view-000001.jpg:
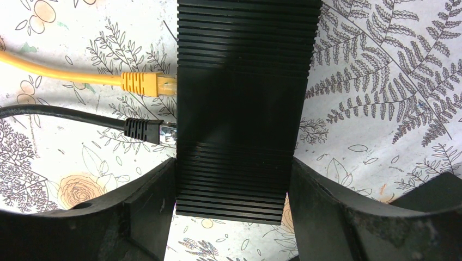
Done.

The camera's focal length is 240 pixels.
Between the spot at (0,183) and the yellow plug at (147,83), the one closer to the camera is the yellow plug at (147,83).
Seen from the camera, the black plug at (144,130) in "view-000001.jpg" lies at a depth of 139 mm.
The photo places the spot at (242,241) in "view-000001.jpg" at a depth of 185 mm.
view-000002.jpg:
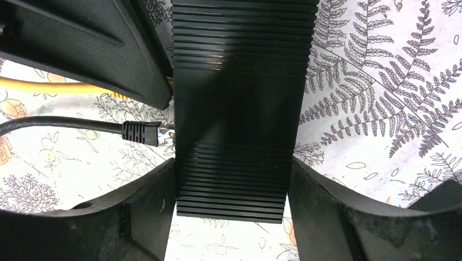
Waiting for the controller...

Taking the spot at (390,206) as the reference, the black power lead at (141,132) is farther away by 66 mm.
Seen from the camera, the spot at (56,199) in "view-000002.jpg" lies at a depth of 186 mm.
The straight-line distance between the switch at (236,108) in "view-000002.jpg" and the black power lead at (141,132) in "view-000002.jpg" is 60 mm.
